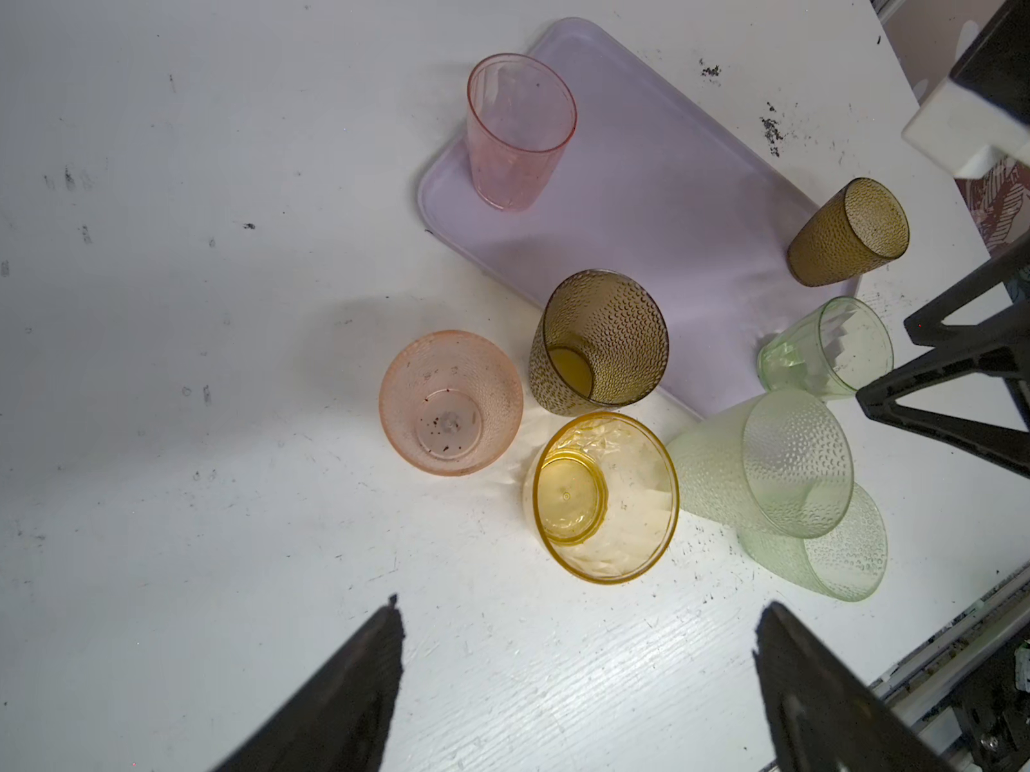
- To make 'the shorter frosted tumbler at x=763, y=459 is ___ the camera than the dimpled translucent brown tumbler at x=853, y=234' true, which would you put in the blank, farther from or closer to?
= closer to
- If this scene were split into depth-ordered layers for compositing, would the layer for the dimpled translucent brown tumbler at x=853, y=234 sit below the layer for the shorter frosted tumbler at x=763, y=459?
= yes
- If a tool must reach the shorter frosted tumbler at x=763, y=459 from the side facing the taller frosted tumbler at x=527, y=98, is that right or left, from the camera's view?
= left
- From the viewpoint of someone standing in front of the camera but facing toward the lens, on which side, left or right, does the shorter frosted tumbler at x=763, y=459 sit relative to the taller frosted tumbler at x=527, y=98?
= left
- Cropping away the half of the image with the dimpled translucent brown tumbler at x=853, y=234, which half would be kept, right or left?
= left
